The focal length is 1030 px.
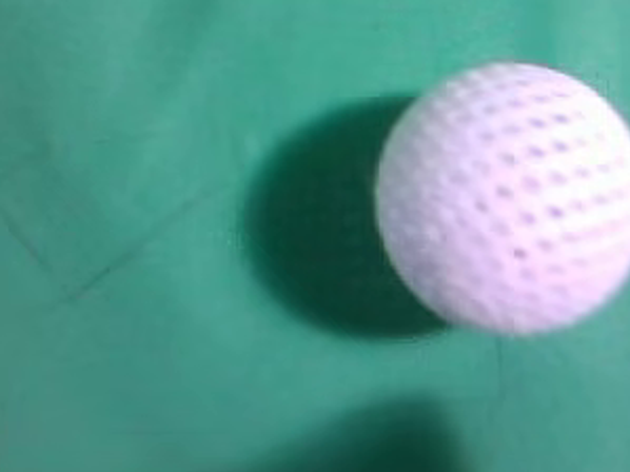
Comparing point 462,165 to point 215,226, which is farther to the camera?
point 215,226

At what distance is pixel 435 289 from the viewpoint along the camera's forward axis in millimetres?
143

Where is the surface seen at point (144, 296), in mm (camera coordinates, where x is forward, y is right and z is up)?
(185, -30, -10)

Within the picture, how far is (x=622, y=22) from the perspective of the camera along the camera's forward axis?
0.17 metres

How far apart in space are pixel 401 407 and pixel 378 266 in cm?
2.5

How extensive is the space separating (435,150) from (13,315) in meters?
0.09

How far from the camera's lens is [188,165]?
18.3cm

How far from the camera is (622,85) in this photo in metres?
0.17

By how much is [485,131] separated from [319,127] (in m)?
0.05

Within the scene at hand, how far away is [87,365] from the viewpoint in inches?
7.34

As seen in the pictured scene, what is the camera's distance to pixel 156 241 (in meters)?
0.18

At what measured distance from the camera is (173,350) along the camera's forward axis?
18.5cm

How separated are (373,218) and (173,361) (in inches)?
1.69

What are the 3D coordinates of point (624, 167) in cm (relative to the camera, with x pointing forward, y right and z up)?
(13.8, 4.2, 0.9)

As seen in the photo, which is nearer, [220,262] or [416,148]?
[416,148]

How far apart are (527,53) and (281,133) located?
0.148 ft

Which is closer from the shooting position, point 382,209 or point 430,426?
point 382,209

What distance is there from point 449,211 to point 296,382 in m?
0.06

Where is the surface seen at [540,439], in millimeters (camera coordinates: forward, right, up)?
(179, 39, -35)

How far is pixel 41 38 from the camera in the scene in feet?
0.61

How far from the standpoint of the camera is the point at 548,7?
0.575ft
